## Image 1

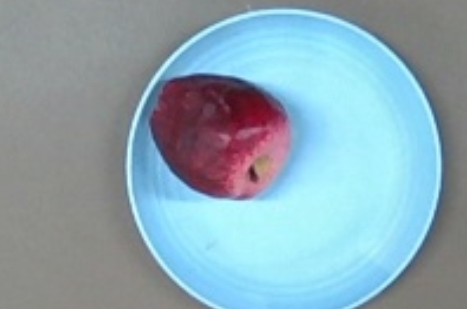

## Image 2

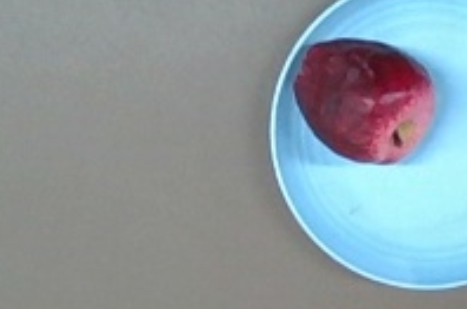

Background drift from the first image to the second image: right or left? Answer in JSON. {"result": "right"}
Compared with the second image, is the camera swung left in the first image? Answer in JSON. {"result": "no"}
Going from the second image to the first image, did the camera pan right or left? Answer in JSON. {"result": "right"}
